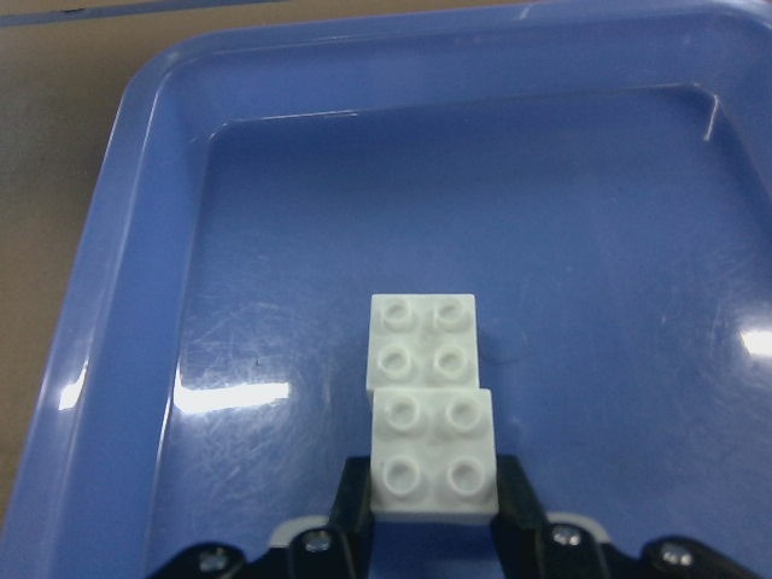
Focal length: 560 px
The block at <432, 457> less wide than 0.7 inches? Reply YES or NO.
NO
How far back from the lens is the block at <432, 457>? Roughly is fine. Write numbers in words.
six inches
